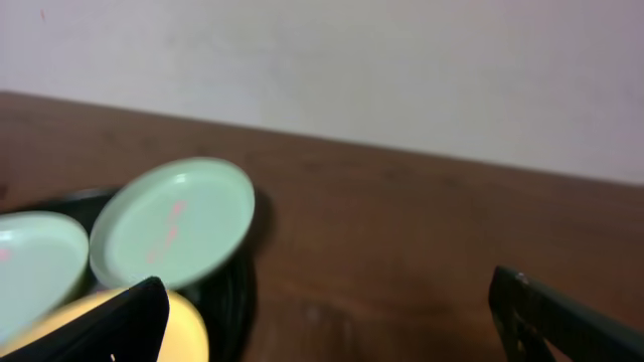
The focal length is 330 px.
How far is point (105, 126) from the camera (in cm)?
62.5
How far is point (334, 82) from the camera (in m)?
0.56
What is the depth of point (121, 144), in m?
0.57
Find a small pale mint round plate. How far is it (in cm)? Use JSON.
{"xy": [168, 231], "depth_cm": 37.6}
